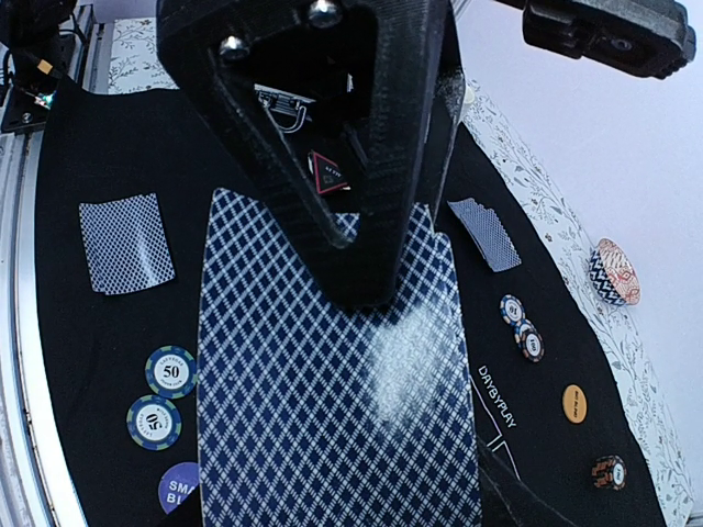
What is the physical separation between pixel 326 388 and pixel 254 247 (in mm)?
34

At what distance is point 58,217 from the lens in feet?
0.82

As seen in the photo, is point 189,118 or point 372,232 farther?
point 189,118

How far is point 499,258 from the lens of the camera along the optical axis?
438 mm

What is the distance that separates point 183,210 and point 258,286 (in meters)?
0.27

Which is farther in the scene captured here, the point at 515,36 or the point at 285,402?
the point at 515,36

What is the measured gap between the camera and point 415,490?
65mm

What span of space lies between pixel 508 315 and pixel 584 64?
19.53 inches

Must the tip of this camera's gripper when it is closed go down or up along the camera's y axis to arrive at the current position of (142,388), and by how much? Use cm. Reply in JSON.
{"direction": "down", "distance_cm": 3.7}

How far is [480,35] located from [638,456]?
0.85 metres

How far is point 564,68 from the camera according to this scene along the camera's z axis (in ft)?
1.82

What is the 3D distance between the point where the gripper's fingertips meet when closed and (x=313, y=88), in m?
0.12

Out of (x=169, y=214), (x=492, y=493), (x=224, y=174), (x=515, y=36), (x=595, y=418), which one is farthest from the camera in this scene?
(x=515, y=36)

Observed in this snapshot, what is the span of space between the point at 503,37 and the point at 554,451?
750 mm

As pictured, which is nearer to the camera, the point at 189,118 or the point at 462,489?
the point at 462,489

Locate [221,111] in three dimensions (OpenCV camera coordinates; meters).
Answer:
(-0.028, -0.032, 0.072)

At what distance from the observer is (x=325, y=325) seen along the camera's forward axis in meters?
0.08

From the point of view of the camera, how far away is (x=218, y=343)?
69mm

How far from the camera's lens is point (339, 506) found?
60 mm

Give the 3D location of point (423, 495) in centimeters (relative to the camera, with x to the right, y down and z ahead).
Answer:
(1.4, 4.8, 6.5)

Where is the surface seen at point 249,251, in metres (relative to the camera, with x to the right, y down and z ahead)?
(-0.023, -0.002, 0.081)

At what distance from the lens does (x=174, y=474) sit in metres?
0.20

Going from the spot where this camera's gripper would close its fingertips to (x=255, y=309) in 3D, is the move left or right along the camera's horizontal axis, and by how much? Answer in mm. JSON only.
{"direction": "left", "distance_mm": 21}

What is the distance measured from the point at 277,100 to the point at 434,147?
1.042 feet

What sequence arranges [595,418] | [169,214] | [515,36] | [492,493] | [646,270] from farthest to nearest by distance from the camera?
[515,36] → [646,270] → [595,418] → [169,214] → [492,493]

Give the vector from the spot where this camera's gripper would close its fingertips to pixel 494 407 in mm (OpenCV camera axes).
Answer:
(139, 92, 239)

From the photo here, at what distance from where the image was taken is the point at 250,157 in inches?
2.99
